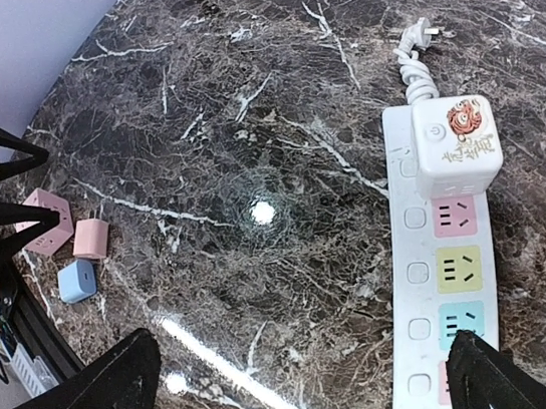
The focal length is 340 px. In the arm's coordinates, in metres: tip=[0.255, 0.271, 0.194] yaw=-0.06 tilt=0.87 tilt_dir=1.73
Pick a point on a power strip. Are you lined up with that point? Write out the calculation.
Power strip: pixel (449, 270)
Where the gripper would land if it went straight down: (361, 329)
Gap right in the picture ≈ 0.070 m
Gap up in the picture ≈ 0.040 m
Picture right, in the arm's axes = (cos(yaw), sin(yaw)) = (cos(-0.06), sin(-0.06)) = (0.998, -0.060)
Picture up, in the arm's axes = (-sin(yaw), cos(yaw)) = (0.060, 0.998)
Move = gap right * picture right + gap up * picture up = 0.070 * (0.998, -0.060) + 0.040 * (0.060, 0.998) = (0.072, 0.036) m
New position = tip + move = (0.255, 0.271) + (0.072, 0.036) = (0.327, 0.307) m
Distance to move = sqrt(0.072^2 + 0.036^2) = 0.080 m
Lined up (within 0.02 m)? 0.080 >= 0.02, so no
